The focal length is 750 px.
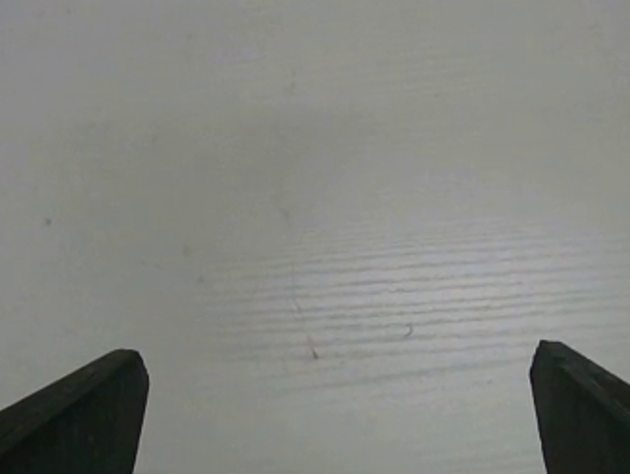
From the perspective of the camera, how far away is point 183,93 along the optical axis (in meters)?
0.323

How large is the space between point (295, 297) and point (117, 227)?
0.259 ft

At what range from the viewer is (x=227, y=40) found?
327mm

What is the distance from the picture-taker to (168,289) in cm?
30.1

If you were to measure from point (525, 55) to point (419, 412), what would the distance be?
15.5cm

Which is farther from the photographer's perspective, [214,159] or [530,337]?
[214,159]

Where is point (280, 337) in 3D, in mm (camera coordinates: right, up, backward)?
(-13, -39, -292)

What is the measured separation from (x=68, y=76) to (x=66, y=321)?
10.7cm

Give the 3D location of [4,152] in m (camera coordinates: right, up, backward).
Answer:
(-0.131, 0.036, -0.324)

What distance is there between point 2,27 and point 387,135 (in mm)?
177

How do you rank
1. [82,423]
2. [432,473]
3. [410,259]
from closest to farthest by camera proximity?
1. [82,423]
2. [432,473]
3. [410,259]

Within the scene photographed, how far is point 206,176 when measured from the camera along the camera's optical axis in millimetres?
312

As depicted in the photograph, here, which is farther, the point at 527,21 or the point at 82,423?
the point at 527,21

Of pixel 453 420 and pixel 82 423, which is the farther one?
pixel 453 420

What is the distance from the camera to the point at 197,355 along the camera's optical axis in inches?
11.54

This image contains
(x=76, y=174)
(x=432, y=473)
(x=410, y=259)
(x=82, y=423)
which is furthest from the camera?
(x=76, y=174)

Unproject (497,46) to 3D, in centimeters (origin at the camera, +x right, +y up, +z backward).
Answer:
(7.7, 8.1, -31.5)

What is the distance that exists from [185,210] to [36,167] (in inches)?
2.66

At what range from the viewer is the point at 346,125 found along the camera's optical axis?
1.023 ft

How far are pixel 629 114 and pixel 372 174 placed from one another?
10.9 centimetres

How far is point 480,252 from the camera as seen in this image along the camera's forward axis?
11.53 inches

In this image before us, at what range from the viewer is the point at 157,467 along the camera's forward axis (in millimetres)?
284

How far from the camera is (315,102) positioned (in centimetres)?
31.6
